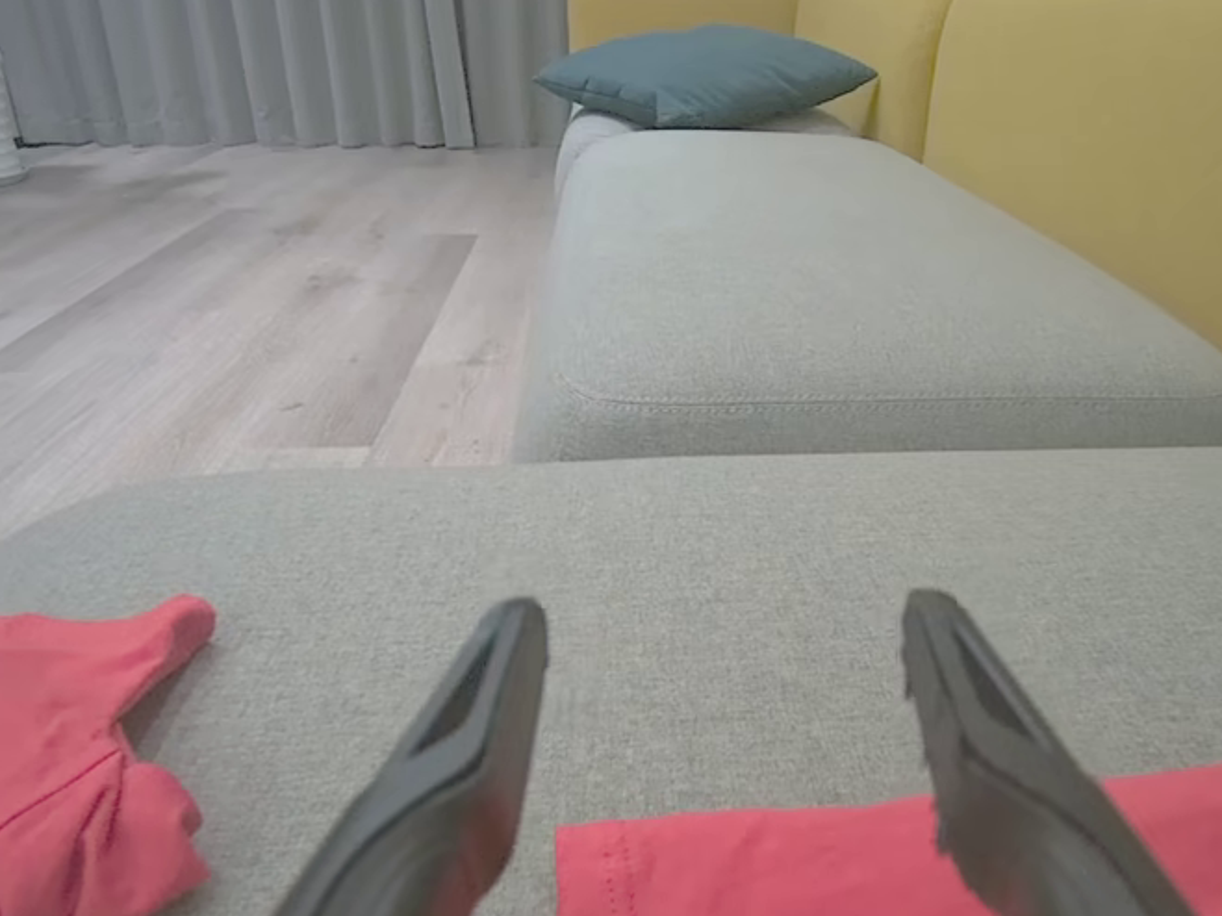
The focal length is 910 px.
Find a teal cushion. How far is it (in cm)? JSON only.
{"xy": [714, 75], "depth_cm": 157.4}
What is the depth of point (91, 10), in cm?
311.9
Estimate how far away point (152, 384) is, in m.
1.438
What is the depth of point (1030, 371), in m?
0.653
